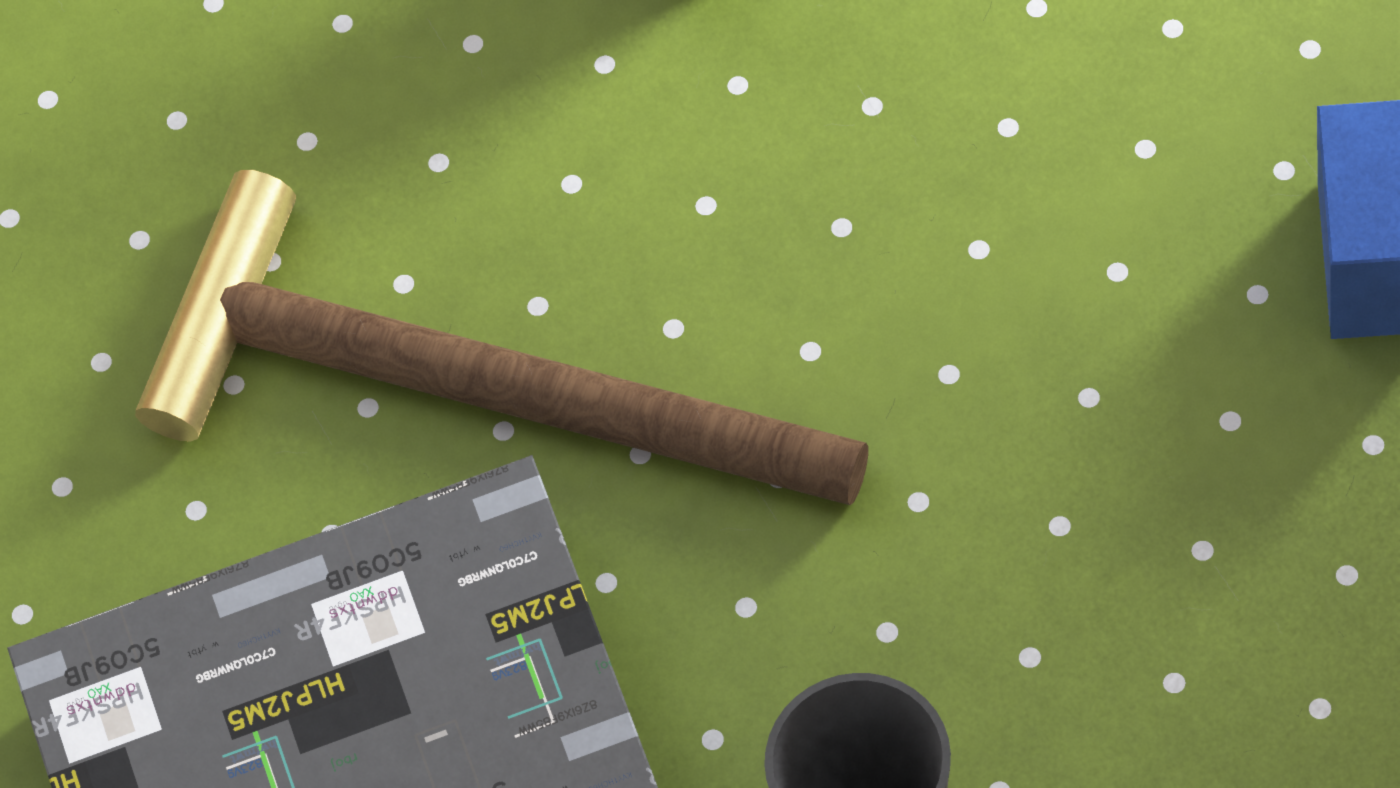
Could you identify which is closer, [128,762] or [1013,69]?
[128,762]

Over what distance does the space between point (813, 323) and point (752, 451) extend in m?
0.073

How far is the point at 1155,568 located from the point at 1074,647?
45 mm

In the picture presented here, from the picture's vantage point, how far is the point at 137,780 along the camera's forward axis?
197.2cm

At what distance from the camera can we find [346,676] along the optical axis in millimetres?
1982

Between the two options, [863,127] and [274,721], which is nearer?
[274,721]

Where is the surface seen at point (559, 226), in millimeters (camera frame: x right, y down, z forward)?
(-56, -67, 2124)

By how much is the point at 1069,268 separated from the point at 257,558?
343mm

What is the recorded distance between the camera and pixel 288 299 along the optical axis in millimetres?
2095

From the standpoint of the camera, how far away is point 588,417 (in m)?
2.062

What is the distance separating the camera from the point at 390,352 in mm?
2080

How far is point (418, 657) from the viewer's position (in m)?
1.982

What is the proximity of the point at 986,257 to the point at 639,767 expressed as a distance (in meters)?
0.276

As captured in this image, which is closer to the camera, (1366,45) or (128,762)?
(128,762)

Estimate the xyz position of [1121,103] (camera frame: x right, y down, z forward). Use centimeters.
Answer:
(16.9, -11.6, 212.0)

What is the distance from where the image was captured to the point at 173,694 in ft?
6.516

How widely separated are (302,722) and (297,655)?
27mm

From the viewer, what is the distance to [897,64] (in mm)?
2139

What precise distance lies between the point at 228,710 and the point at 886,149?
36.1 cm

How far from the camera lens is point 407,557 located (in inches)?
78.75

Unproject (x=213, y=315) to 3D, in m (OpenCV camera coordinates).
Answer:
(-0.192, -0.031, 2.094)
